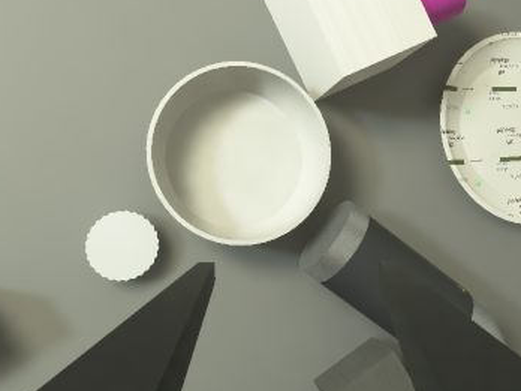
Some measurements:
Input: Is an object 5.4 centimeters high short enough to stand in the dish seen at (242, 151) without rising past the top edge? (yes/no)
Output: no
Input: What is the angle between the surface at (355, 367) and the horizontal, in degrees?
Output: 89°
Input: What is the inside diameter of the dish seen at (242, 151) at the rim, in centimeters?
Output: 11.7 centimeters
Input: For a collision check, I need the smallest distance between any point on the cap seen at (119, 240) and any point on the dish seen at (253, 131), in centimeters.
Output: 1.7 centimeters
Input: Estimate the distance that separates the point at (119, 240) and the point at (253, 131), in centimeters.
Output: 12.1 centimeters
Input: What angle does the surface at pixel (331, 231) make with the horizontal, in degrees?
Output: 90°
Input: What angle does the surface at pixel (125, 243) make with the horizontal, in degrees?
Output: 0°
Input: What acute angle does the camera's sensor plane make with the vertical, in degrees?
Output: 79°
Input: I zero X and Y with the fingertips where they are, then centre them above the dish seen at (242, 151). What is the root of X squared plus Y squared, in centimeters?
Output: 6.0 centimeters
